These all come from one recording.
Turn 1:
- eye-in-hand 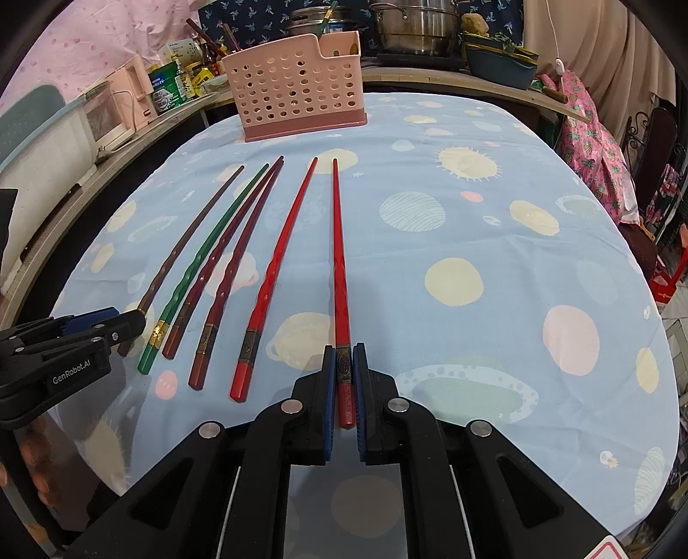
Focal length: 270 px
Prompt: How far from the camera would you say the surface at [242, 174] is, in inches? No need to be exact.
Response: 10

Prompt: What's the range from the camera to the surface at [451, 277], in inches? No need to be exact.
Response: 6

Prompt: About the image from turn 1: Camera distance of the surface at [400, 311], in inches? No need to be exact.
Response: 5

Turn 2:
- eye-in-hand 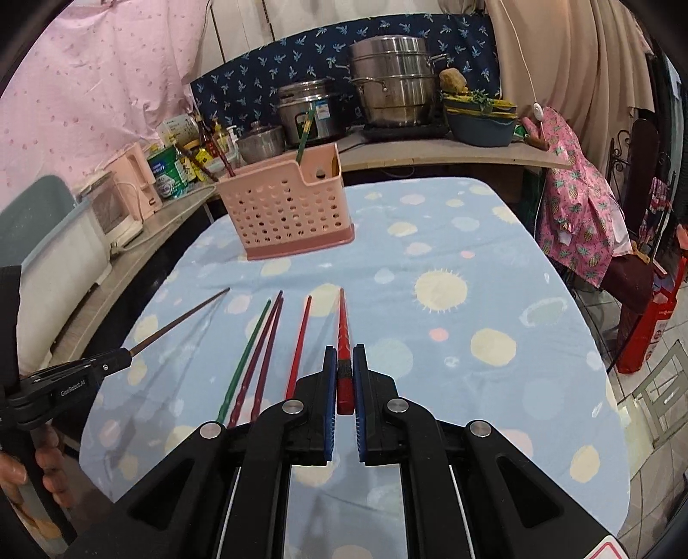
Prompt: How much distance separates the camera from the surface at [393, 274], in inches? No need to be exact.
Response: 13

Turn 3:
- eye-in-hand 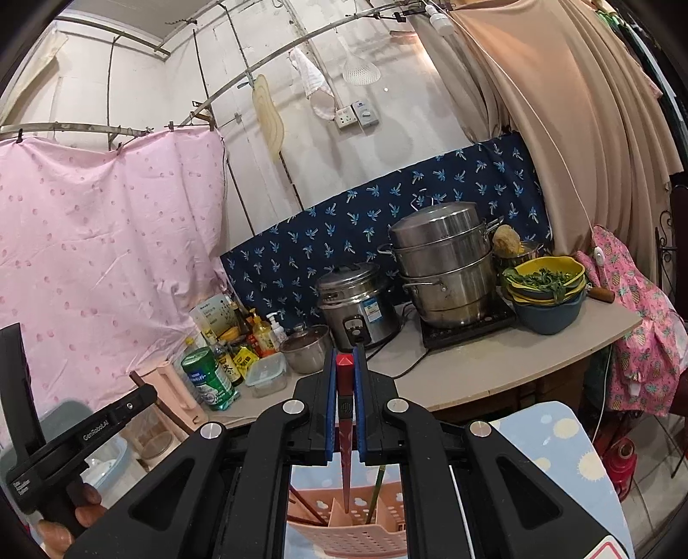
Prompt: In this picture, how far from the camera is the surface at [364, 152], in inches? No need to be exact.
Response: 41

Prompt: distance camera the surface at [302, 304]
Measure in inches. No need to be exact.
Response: 48

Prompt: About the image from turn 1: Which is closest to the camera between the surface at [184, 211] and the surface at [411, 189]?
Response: surface at [411, 189]

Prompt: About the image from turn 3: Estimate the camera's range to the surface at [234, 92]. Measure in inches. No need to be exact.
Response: 40

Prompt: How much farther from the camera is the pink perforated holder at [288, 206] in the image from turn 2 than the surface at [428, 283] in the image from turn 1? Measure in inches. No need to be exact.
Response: 8

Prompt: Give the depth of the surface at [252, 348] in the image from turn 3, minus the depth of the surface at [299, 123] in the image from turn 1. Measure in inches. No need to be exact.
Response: 28

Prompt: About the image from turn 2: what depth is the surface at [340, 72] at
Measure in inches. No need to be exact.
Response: 34

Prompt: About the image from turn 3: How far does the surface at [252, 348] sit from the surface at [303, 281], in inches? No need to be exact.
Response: 14

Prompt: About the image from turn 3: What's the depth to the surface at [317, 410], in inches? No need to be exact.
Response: 3

